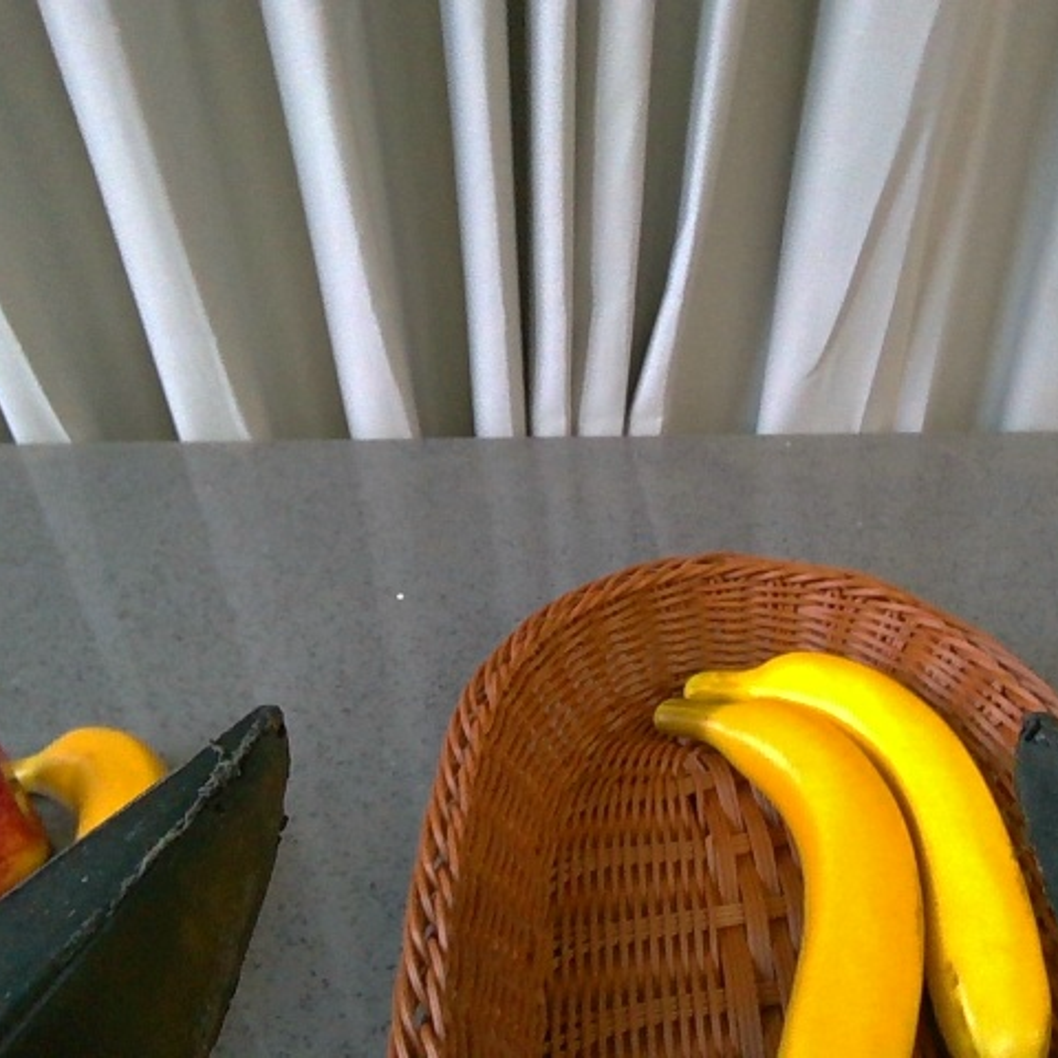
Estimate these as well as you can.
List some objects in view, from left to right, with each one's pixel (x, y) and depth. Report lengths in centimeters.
1. yellow banana: [95, 772]; 35.8 cm
2. yellow banana: [858, 981]; 25.6 cm
3. yellow banana: [988, 988]; 26.5 cm

